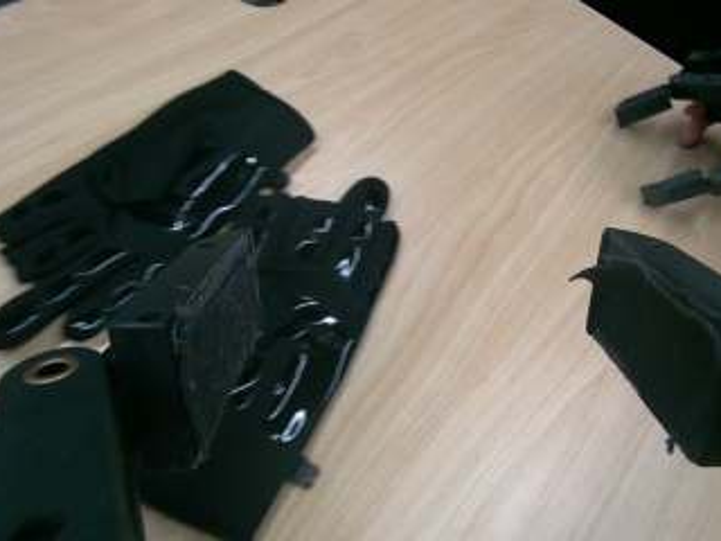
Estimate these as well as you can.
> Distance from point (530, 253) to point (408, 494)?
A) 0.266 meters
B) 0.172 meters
B
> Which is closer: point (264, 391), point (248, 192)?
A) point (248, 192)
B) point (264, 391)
B
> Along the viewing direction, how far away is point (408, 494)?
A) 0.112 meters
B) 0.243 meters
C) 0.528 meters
B
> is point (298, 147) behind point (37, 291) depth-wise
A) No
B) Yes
B
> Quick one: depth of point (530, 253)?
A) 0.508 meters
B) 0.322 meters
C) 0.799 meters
B
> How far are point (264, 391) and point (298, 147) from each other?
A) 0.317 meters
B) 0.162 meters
B
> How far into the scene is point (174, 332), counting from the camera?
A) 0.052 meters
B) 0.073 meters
B
